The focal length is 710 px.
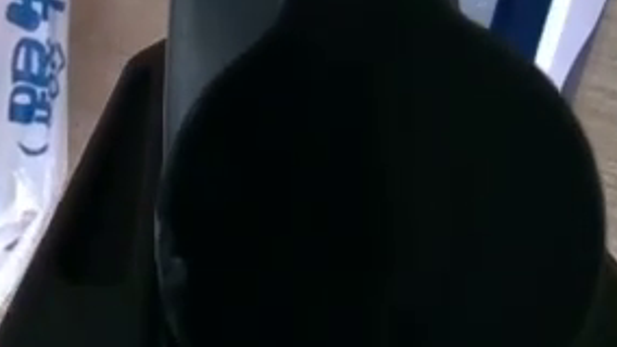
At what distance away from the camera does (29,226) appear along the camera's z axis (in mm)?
276

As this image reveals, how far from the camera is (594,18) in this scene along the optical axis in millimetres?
195

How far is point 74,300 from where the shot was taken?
0.260 feet

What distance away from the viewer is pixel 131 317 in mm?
78

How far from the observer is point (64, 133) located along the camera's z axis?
0.271 meters

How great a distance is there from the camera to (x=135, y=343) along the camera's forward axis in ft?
0.246
